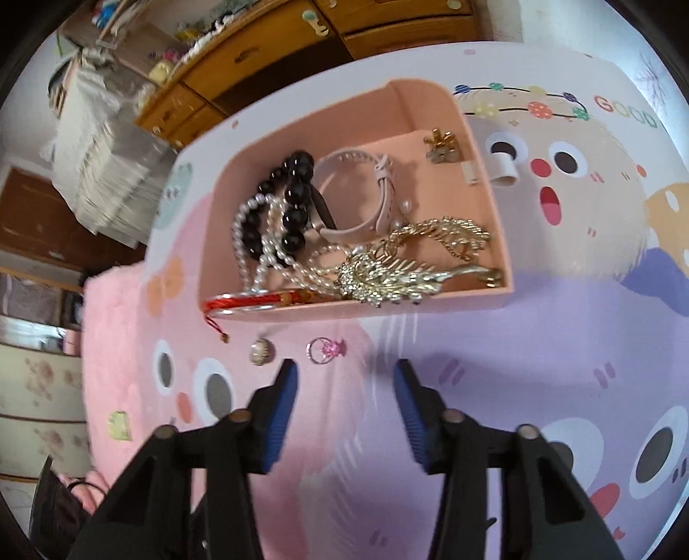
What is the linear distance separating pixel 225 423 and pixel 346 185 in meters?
0.16

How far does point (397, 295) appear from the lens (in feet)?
0.31

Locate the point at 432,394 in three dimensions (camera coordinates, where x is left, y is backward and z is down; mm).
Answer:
(-31, -86, 35)

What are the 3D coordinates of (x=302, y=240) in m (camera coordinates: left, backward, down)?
(0.026, -0.156, -0.034)

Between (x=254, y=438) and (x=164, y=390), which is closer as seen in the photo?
(x=254, y=438)

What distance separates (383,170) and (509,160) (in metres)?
0.07

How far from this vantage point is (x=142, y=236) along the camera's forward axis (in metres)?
1.43

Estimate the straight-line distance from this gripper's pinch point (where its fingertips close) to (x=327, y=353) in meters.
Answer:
0.03

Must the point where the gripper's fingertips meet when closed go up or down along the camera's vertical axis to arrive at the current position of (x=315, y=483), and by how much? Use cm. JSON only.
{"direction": "down", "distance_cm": 9.2}

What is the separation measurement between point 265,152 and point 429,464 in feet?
0.68

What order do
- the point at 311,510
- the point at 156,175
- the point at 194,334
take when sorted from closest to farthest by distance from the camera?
the point at 311,510
the point at 194,334
the point at 156,175

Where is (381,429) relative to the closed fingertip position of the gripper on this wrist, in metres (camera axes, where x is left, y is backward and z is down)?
(-0.019, -0.006, 0.039)

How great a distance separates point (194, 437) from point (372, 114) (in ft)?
0.63

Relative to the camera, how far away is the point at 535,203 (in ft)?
0.38

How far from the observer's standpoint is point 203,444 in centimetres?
6.7

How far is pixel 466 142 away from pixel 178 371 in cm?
31.1

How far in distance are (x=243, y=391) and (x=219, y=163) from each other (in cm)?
25.6

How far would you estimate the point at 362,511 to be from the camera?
12.9cm

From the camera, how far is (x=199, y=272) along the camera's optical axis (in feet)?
0.52

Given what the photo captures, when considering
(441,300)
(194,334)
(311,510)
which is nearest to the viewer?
(441,300)

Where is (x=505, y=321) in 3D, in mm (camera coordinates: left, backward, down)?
(-82, -117, 13)

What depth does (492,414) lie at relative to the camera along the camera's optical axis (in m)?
0.11

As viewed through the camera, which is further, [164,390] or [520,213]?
[164,390]

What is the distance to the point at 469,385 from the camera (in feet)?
0.39

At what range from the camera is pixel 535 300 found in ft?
0.36

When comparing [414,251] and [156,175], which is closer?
[414,251]

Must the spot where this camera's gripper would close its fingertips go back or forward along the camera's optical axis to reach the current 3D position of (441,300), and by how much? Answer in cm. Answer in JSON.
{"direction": "back", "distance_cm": 3.4}
